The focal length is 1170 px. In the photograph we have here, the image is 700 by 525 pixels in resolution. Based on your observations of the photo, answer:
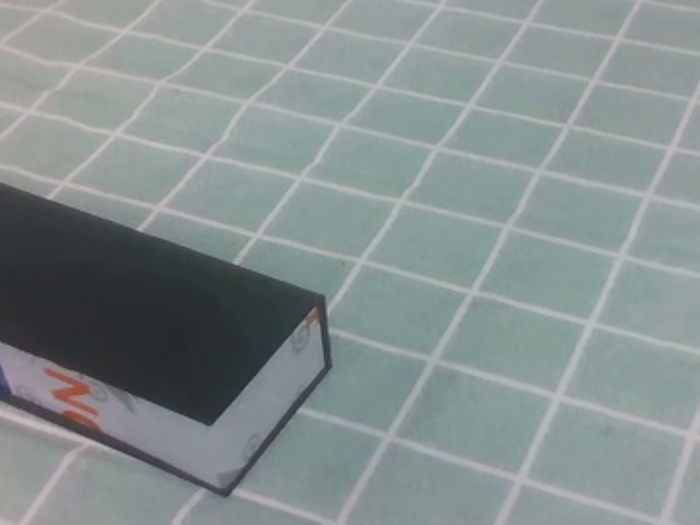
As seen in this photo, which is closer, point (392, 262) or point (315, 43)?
point (392, 262)

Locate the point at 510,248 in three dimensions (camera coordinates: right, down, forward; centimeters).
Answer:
(6.6, -0.6, 48.2)

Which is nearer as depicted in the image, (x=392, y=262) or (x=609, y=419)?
(x=609, y=419)

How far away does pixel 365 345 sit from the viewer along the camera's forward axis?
44.5cm

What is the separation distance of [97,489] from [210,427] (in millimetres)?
56

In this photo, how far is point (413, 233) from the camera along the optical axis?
49.5 cm

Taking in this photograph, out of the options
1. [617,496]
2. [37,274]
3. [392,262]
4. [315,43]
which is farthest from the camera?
[315,43]

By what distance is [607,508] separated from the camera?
14.84 inches

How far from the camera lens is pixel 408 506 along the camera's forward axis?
38.5 centimetres

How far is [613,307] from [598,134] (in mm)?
118

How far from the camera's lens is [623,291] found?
457 millimetres

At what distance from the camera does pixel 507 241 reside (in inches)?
19.14

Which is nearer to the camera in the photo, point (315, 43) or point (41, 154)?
point (41, 154)

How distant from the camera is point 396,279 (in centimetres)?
47.3

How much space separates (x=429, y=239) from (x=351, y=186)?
2.03 inches

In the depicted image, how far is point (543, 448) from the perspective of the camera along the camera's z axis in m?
0.399

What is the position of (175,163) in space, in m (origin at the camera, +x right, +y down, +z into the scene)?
(-0.079, -0.045, 0.548)

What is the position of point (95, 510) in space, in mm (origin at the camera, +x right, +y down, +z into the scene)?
(-84, 83, 396)

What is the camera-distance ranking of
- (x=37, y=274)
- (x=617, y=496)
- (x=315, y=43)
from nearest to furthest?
(x=617, y=496) < (x=37, y=274) < (x=315, y=43)

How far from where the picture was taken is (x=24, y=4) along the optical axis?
0.676 metres

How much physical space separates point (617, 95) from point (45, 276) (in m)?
0.284

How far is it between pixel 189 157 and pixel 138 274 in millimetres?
136

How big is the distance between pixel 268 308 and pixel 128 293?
1.97 inches
